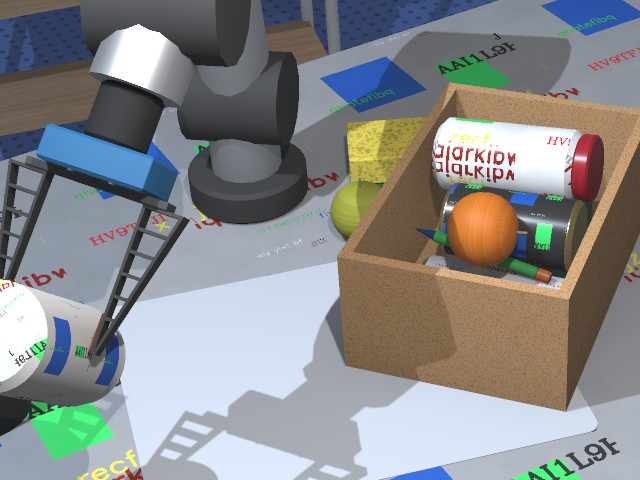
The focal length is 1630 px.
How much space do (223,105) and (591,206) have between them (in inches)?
14.37

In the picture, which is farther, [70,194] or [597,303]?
[70,194]

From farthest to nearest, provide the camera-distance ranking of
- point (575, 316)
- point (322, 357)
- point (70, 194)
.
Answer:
1. point (70, 194)
2. point (322, 357)
3. point (575, 316)

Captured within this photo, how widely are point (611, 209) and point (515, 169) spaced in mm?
100

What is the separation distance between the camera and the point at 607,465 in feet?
4.33

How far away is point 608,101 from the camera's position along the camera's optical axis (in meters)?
1.77

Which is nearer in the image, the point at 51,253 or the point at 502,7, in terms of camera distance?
the point at 51,253

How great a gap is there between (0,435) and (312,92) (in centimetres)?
61.0

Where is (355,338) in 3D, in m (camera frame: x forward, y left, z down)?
(1.418, -0.031, 0.086)

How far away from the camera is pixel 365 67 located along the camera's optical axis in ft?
6.14

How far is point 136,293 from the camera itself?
1147mm

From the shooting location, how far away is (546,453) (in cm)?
133.5

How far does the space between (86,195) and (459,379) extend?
0.50 metres

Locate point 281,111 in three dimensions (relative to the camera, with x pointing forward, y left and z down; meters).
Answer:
(1.579, 0.037, -0.125)

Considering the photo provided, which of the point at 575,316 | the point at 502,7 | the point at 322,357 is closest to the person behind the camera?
the point at 575,316

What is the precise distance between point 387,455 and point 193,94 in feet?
1.41

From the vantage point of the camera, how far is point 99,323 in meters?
1.15

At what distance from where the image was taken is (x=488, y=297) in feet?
4.38

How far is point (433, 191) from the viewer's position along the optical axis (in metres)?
1.57

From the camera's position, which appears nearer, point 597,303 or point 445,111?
point 597,303

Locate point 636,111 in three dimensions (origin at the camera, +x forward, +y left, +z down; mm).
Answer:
(1526, -297, -120)

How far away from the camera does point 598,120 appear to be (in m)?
1.54

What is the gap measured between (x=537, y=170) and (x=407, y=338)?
0.650ft
